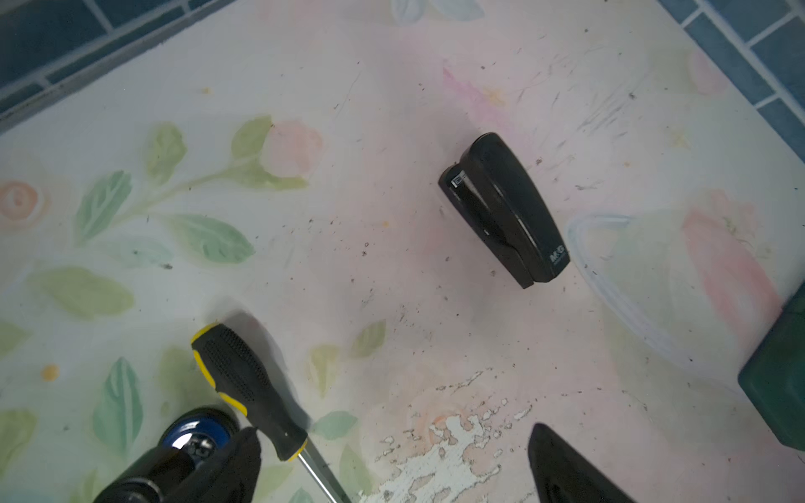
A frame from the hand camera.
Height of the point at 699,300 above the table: 0 inches
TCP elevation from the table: 4 inches
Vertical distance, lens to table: 8 inches
